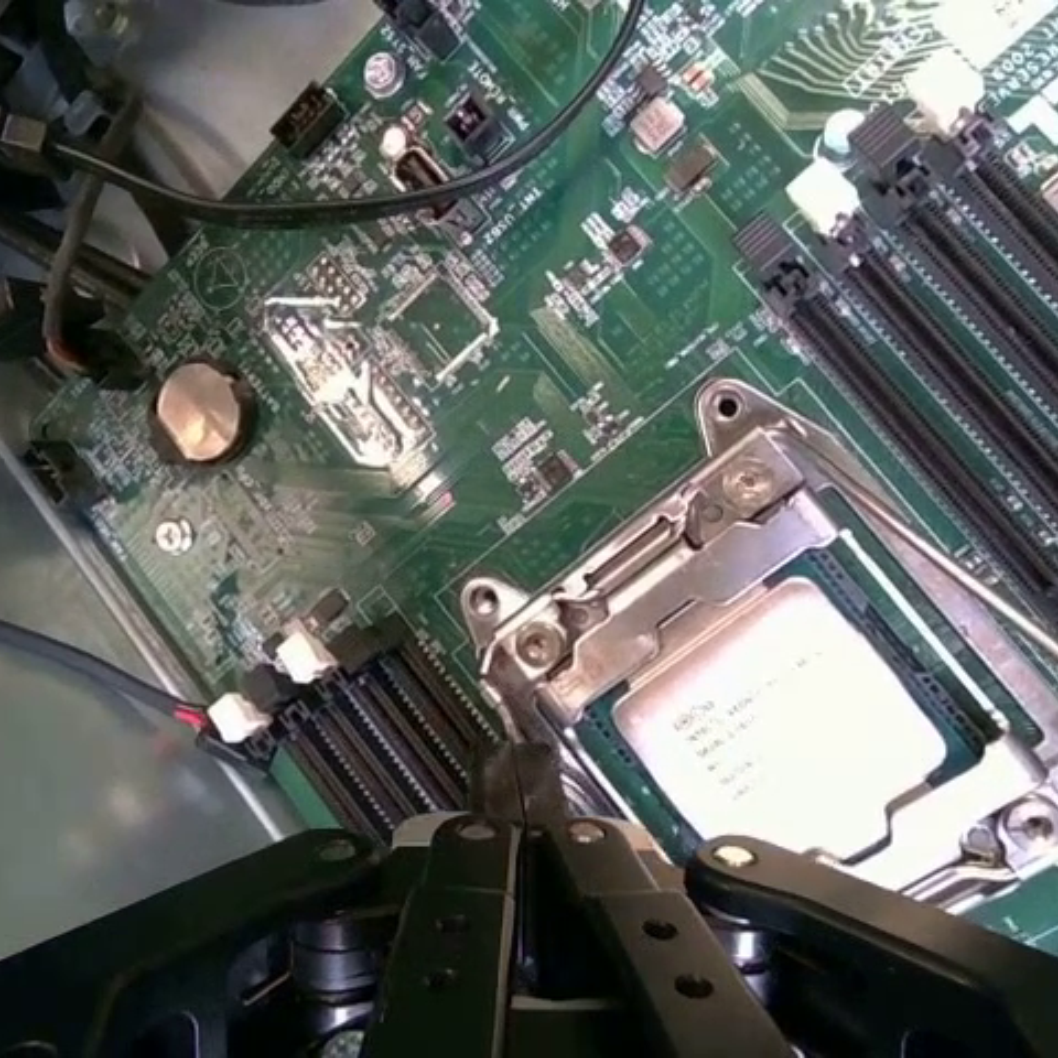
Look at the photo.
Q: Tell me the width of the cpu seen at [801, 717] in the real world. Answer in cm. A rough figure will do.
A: 4 centimetres.
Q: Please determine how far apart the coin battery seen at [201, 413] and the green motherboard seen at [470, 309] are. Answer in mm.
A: 59 millimetres.
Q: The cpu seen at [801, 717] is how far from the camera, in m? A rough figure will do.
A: 0.14 metres.
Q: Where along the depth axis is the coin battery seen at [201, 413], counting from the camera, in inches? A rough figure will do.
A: 7 inches.
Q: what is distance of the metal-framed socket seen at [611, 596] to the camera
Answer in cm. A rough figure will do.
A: 15 centimetres.
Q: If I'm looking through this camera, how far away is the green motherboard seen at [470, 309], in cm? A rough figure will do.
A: 16 centimetres.
